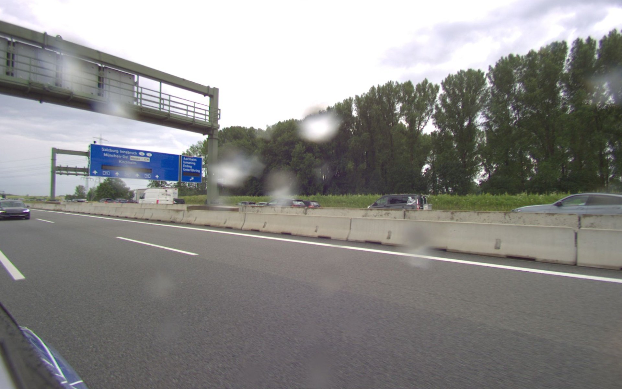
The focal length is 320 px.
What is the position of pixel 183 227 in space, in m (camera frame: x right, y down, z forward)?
(-6.76, 1.80, 17.86)

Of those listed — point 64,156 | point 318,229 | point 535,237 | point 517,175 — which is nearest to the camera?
point 535,237

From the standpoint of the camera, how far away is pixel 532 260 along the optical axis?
7.48m

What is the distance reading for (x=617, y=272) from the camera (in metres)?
6.43

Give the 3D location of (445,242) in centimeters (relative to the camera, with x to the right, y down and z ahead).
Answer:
(384, 132, 889)

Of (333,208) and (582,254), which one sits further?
(333,208)

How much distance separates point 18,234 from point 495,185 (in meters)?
84.9

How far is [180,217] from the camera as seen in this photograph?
19405 millimetres

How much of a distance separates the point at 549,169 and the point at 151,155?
276 ft

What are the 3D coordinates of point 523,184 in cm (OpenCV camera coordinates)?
(5183, -213, 7712)

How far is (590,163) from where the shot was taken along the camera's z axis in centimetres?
6969

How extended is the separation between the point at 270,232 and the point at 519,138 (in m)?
80.7

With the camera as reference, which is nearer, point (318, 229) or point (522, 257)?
point (522, 257)

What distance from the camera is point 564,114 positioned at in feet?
211

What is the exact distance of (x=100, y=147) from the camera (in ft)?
192

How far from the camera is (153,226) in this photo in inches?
725

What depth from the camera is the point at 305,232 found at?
12.4 m

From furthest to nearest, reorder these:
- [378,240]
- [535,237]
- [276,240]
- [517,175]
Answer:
[517,175]
[276,240]
[378,240]
[535,237]

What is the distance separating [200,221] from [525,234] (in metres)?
14.9

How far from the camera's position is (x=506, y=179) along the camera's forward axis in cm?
7769

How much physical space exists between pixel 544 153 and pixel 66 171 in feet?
335

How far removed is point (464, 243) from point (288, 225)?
6.76 m
